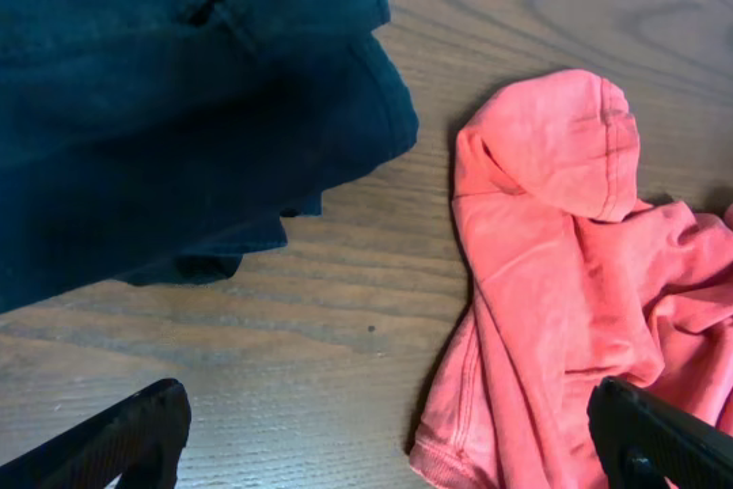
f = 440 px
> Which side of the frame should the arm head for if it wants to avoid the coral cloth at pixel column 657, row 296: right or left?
left
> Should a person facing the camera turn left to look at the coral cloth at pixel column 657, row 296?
yes
